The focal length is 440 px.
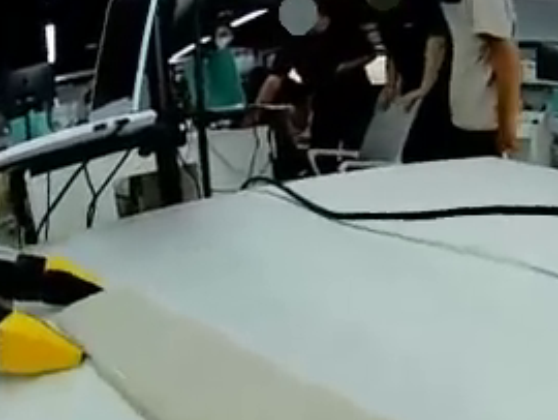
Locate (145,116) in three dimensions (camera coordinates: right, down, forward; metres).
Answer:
(-0.151, -0.110, 0.473)

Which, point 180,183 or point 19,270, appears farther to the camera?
point 180,183

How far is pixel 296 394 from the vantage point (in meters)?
0.166

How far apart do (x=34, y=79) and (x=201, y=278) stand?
3877 mm

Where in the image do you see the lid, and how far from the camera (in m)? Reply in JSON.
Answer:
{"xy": [236, 408], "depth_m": 0.160}

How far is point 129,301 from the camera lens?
0.273 m

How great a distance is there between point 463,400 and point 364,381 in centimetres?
4.4

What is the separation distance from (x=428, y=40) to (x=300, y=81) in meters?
0.784

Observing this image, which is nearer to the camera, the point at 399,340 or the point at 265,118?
the point at 399,340

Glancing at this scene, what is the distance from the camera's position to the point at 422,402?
154 mm

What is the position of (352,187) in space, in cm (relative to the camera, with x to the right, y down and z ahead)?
(9.8, -3.2, 58.5)

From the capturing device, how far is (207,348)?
209mm

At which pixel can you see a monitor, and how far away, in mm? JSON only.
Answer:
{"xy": [137, 25], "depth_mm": 497}

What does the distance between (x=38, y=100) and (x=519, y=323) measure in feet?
13.350

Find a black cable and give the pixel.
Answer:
(503,214)

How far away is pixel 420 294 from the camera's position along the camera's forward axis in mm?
251

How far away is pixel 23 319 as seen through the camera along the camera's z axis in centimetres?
19.7

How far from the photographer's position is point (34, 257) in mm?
269

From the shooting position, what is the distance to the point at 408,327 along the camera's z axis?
0.214 metres

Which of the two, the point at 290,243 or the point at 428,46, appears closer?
the point at 290,243
